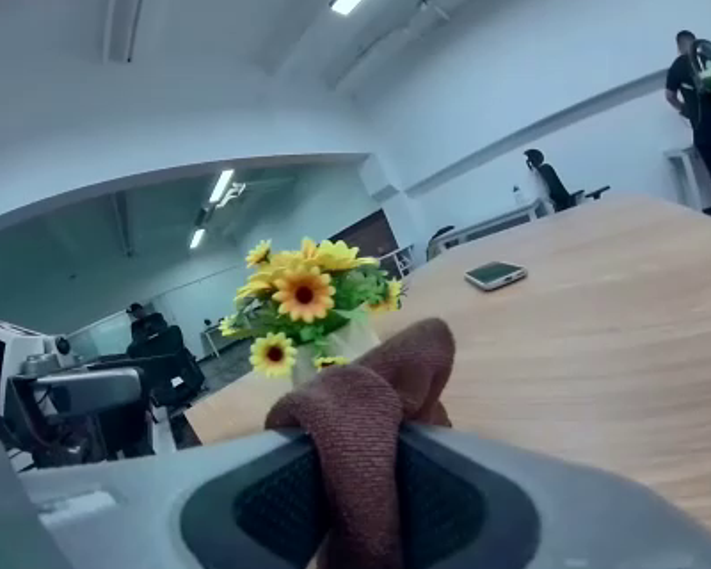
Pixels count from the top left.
[request] What's nearer the camera in this picture, the point at [452, 143] or the point at [153, 322]? Answer in a sentence.
[reply] In the depth comparison of the point at [452, 143] and the point at [153, 322], the closer one is the point at [153, 322].
[request] Can you measure the point at [452, 143] to the point at [189, 187]? (in metres) Answer in a sentence.
[reply] In the real scene, the point at [452, 143] and the point at [189, 187] are separated by 4.42 metres, point to point.
[request] The point at [258, 159] vs the point at [324, 68]: is the first one nearer the camera?
[reply] Yes
[request] Next, the distance between the point at [258, 159] and the point at [555, 155]. (in metres) Answer in a sentence.
[reply] A straight line from the point at [258, 159] to the point at [555, 155] would be 3.06 metres long.
[request] Depth of the point at [338, 75] from the viewer? (in metres) Answer in a sentence.
[reply] The z-distance from the camera to the point at [338, 75] is 3.00 metres.
[request] does the point at [189, 187] sit further than 2.3 metres away from the lens
[reply] Yes
[request] Range to the point at [555, 155]? (in metres) Answer in a sentence.
[reply] The camera is separated from the point at [555, 155] by 2.26 metres.
